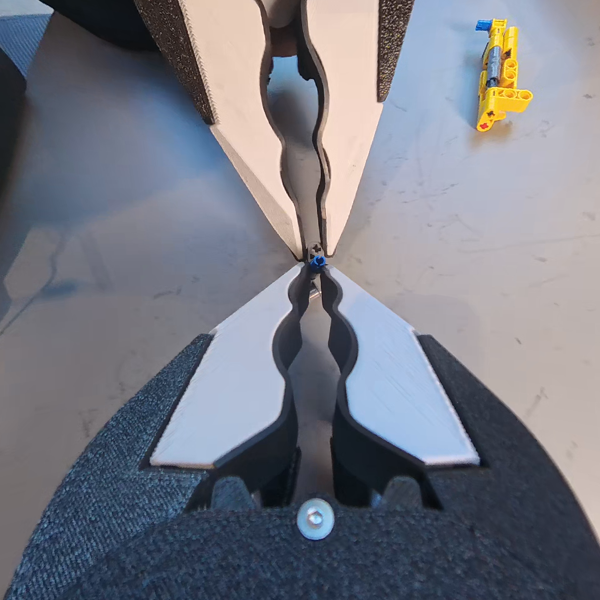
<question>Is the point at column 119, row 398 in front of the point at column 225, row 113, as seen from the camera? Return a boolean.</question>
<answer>False</answer>
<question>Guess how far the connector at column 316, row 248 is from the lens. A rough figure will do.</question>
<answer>16 centimetres.</answer>
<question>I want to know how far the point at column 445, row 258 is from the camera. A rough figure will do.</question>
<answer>17 centimetres.</answer>
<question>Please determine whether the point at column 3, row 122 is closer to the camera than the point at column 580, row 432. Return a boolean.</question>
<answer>False</answer>
